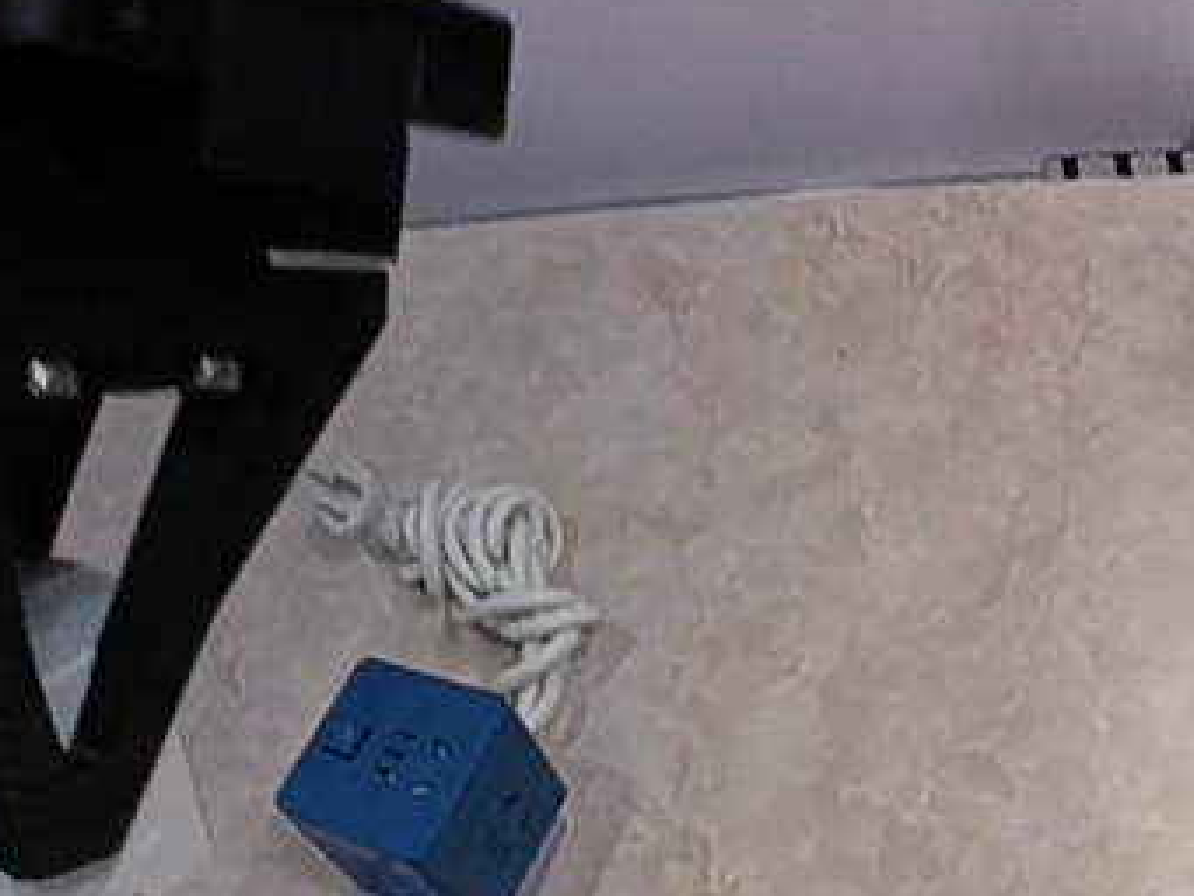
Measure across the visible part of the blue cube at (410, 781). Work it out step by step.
Actual span ≈ 7.9 cm
Edge pixels: (318, 735), (540, 846)
Span in the image = √((540 − 318)² + (846 − 735)²) = 248 px
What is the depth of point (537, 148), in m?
0.785
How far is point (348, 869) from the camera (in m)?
0.381
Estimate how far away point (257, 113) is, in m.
0.103
